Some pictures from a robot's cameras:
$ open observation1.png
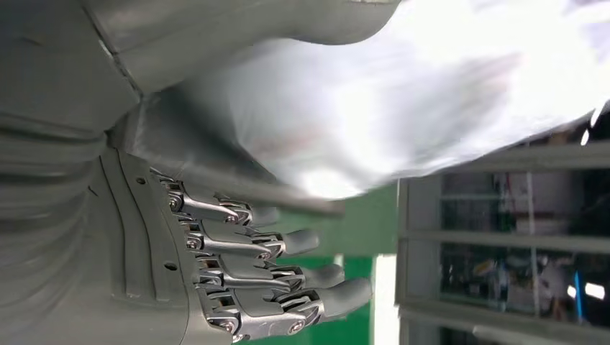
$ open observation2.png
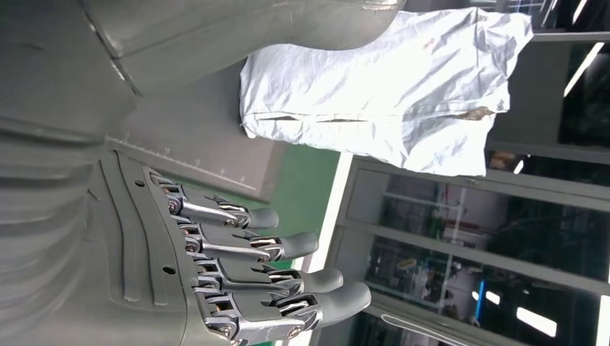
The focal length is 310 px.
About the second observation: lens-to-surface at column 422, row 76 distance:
38.6 cm
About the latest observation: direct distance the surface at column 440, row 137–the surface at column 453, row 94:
5.3 cm
